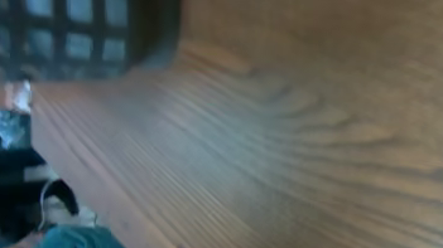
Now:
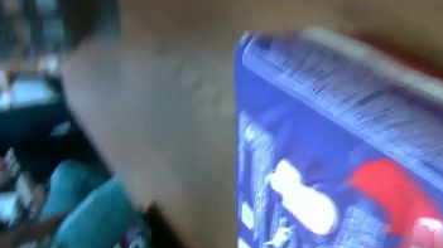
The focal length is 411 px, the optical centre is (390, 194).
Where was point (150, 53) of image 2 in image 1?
[228, 78]
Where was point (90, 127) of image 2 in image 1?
[75, 171]
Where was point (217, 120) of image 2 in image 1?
[342, 145]
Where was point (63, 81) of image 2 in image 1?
[36, 120]
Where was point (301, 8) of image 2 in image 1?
out of view
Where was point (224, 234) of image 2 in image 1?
out of view
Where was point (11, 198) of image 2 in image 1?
out of view
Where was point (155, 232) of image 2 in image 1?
out of view
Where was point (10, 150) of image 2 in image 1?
out of view
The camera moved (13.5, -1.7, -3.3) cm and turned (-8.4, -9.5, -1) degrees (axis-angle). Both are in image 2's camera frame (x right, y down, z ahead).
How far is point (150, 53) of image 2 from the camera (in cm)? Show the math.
Match in image 1: (228, 78)
Lens distortion: small
Corrected for the turn = (228, 78) rotated by (8.4, 9.5, 1) degrees = (299, 15)
Disparity in x = 299 − 150 = 149 px
Pixels from centre = 299 − 390 = -91 px
Depth = (focal length × move right − pixels from centre × move ahead) / disparity = (411 × 13.5 − (-91) × (-3.3)) / 149 = (5548.5 − 300.3) / 149 = 5248.2 / 149 = 35.2 cm
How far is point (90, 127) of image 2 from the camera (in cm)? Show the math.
Match in image 1: (75, 171)
Lens distortion: small
Corrected for the turn = (75, 171) rotated by (8.4, 9.5, 1) degrees = (168, 111)
Disparity in x = 168 − 90 = 78 px
Pixels from centre = 168 − 390 = -222 px
Depth = (focal length × move right − pixels from centre × move ahead) / disparity = (411 × 13.5 − (-222) × (-3.3)) / 78 = (5548.5 − 732.6) / 78 = 4815.9 / 78 = 61.7 cm
